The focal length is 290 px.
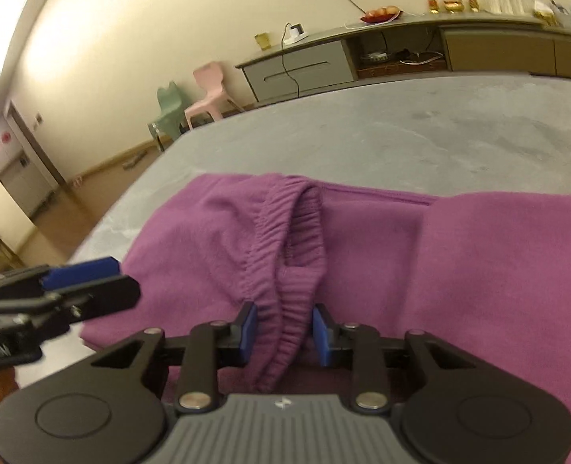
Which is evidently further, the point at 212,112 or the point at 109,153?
the point at 109,153

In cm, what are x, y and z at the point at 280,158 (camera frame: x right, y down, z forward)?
(-0.6, -8.7, 34.8)

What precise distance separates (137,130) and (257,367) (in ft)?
10.514

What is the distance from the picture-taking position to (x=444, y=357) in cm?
7.1

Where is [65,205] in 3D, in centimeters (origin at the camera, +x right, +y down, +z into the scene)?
(-290.7, -38.4, 314.6)

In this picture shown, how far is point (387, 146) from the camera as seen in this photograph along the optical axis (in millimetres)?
283

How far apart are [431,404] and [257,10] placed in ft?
6.926

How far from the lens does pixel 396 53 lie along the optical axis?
131.9 centimetres

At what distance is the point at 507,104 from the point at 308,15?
1693 mm

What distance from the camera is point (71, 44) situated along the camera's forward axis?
2054mm

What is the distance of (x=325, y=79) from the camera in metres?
1.434

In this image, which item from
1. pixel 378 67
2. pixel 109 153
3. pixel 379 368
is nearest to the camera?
pixel 379 368

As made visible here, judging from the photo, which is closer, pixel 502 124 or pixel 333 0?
pixel 502 124

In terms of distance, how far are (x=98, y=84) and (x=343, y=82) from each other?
2.572 meters

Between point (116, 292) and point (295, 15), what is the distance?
6.344 ft

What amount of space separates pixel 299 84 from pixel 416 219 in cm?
158.6

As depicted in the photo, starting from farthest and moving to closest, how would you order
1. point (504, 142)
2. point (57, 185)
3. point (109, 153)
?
1. point (57, 185)
2. point (109, 153)
3. point (504, 142)

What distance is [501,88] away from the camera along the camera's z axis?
0.962ft

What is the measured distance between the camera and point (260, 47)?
67.06 inches

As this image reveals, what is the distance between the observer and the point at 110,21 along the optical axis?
181.2 cm

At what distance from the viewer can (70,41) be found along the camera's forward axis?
2.030 meters

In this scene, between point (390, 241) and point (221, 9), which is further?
point (221, 9)

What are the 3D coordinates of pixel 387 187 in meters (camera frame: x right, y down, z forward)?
(0.085, -0.037, 0.237)
